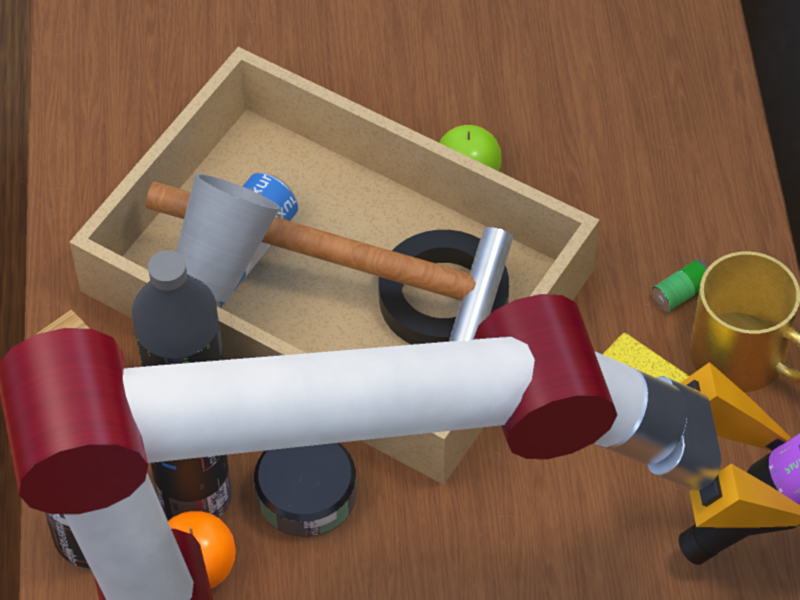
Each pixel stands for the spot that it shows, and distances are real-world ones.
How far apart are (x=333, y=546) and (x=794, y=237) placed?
100.4 centimetres

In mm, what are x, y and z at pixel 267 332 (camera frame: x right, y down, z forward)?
(-117, 29, 1978)

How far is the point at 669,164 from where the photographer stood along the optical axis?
6.829 feet

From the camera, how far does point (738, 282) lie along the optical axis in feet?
6.378

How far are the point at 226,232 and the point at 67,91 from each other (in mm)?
343

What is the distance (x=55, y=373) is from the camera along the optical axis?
1.402 meters

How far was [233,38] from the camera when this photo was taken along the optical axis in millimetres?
2175

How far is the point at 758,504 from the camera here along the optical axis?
1.675 m

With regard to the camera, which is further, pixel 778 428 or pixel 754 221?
pixel 754 221

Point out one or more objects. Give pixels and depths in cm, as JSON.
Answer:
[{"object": "battery", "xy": [679, 286], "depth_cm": 197.4}, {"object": "cup", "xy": [223, 232], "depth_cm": 187.9}]

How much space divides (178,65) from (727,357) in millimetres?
616

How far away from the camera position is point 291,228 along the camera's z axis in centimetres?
194.6

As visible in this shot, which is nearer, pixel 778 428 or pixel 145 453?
pixel 145 453

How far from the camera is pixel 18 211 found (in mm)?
3001

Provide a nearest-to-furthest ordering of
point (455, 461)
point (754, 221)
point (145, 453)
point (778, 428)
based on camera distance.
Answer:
point (145, 453) < point (778, 428) < point (455, 461) < point (754, 221)

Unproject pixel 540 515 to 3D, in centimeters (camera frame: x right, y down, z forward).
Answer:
(11.7, 18.0, 187.5)

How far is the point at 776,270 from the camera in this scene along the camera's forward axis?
1912 mm

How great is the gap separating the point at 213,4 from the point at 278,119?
0.555 ft
